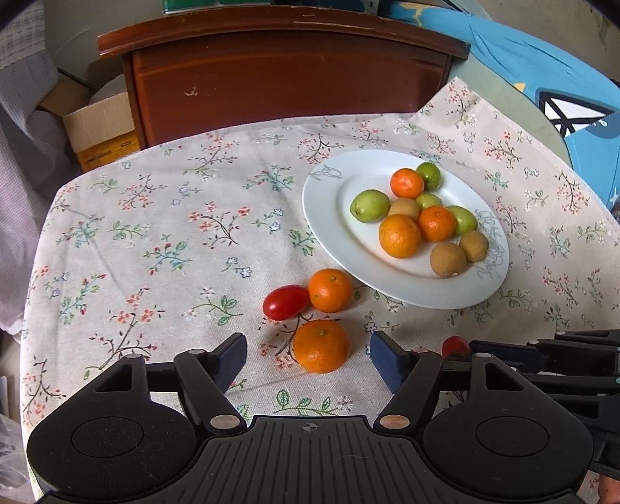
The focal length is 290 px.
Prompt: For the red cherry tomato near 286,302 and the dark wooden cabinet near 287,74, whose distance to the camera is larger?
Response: the dark wooden cabinet

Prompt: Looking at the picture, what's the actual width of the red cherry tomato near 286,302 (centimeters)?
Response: 2.1 centimeters

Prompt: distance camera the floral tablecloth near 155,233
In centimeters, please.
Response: 22.5 centimeters

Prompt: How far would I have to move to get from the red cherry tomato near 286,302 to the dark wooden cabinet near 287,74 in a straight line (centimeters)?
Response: 27.5 centimeters

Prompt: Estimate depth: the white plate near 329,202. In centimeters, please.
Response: 24.9 centimeters

